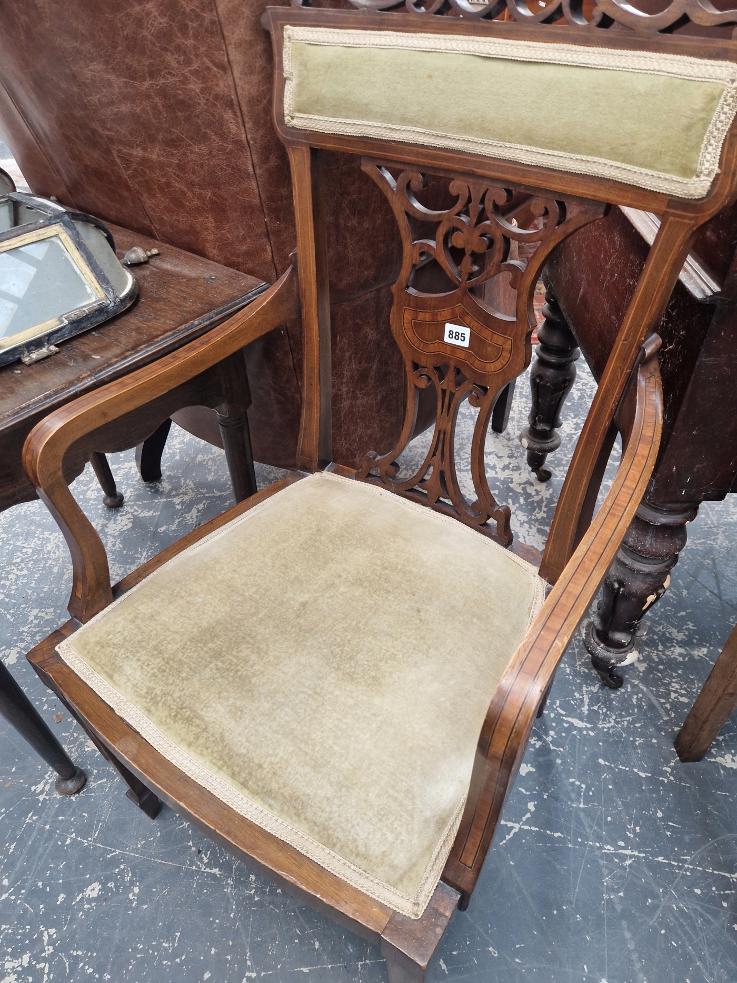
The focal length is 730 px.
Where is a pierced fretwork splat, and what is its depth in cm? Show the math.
Location: (463, 317)
Edges: (442, 509), (478, 182)
Size in pixels = √((478 - 442)² + (509 - 182)²) = 329 px
Physical size ≈ 40.5 cm
Distance from the camera = focal length × physical size / size in pixels = 730 × 40.5 / 329 = 89.9 cm
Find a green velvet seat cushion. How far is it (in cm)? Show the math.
Location: (322, 673)
Edges: (110, 606), (479, 721)
Size in pixels = √((479 - 110)² + (721 - 606)²) = 387 px
Physical size ≈ 43.1 cm
Distance from the camera = focal length × physical size / size in pixels = 730 × 43.1 / 387 = 81.3 cm
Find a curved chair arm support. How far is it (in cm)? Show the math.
Location: (553, 634)
Edges: (447, 882), (656, 335)
Size in pixels = √((656 - 447)² + (882 - 335)²) = 586 px
Physical size ≈ 51.4 cm
Distance from the camera = focal length × physical size / size in pixels = 730 × 51.4 / 586 = 64.0 cm
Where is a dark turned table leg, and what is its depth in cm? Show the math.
Location: (549, 386)
Edges: (538, 477), (553, 294)
Size in pixels = √((553 - 538)² + (477 - 294)²) = 184 px
Physical size ≈ 37.4 cm
Distance from the camera = focal length × physical size / size in pixels = 730 × 37.4 / 184 = 148.4 cm
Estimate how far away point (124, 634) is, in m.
0.853
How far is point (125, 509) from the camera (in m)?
1.650
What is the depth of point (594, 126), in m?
0.694
